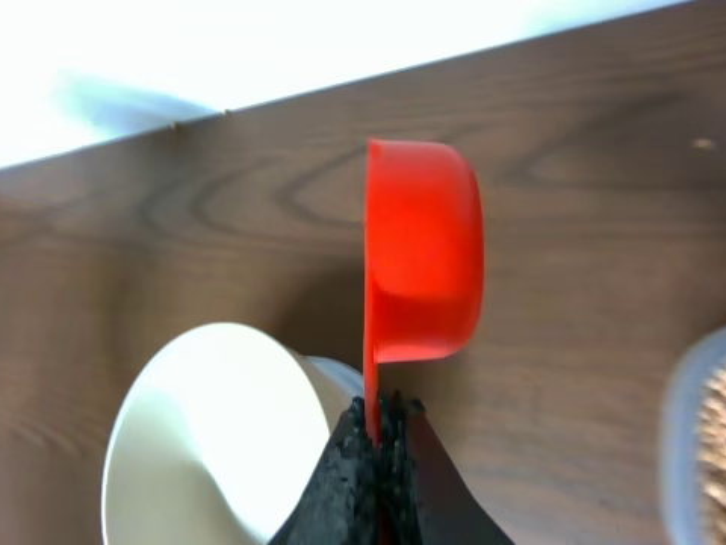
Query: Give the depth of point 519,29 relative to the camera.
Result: Point 519,29 sits about 34.4 centimetres away.
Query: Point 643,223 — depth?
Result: 28.3 centimetres, roughly.
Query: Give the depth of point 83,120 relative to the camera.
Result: I'd estimate 56.1 centimetres.
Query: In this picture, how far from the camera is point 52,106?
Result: About 54.0 centimetres.
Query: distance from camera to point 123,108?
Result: Somewhere near 52.2 centimetres.
